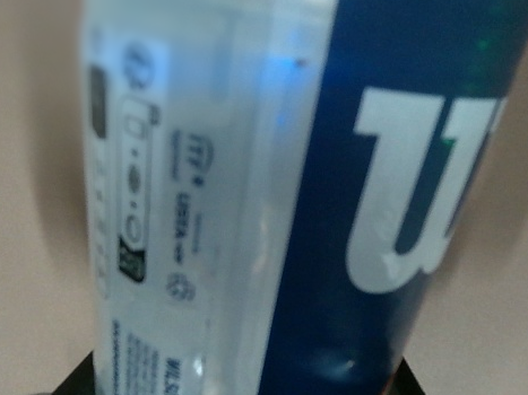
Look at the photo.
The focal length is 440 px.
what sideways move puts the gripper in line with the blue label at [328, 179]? Right 1.9 centimeters.
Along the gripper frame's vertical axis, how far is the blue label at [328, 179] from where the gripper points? Up 7.4 centimeters.
